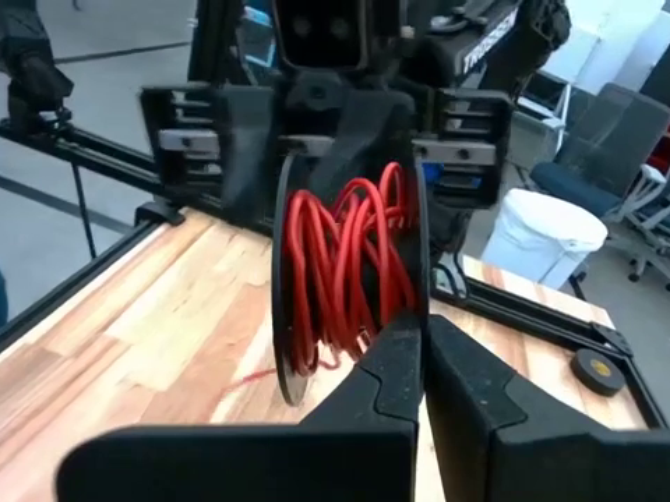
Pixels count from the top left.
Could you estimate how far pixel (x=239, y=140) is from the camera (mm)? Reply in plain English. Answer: The camera's distance to pixel (x=239, y=140) comes out to 196 mm.
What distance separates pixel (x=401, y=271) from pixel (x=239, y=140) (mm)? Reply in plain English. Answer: Pixel (x=239, y=140) lies at a distance from pixel (x=401, y=271) of about 113 mm.
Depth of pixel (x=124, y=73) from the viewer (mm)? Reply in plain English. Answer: In this image, the depth of pixel (x=124, y=73) is roughly 3184 mm.
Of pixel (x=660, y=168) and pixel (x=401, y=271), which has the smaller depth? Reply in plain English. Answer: Between pixel (x=401, y=271) and pixel (x=660, y=168), the nearer to the camera turns out to be pixel (x=401, y=271).
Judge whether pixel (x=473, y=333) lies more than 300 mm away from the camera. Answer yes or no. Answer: Yes
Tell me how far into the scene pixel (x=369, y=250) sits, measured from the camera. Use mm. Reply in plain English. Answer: From the lens, pixel (x=369, y=250) is about 118 mm away.
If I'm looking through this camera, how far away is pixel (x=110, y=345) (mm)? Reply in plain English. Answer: Pixel (x=110, y=345) sits 451 mm from the camera.
